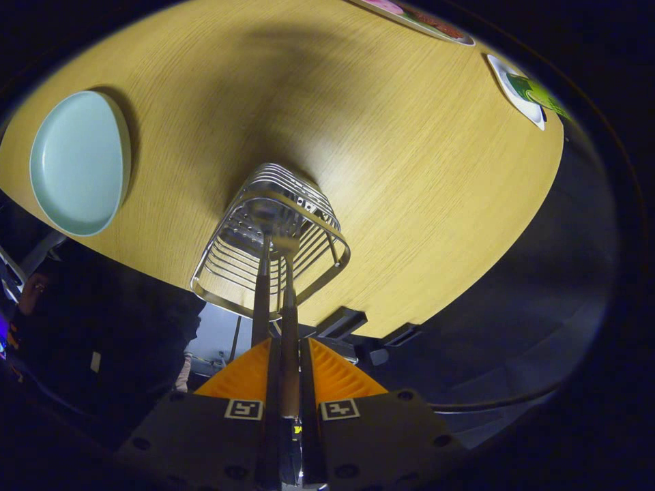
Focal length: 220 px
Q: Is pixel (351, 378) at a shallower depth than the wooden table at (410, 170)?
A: yes
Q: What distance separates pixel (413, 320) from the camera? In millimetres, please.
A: 395 millimetres
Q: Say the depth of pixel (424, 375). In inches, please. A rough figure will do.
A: 22 inches
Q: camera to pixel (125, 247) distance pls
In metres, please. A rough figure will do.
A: 0.21 metres
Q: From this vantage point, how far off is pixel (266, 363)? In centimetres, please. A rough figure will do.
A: 10 centimetres
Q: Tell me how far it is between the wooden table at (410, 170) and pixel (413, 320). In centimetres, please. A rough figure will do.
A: 33 centimetres
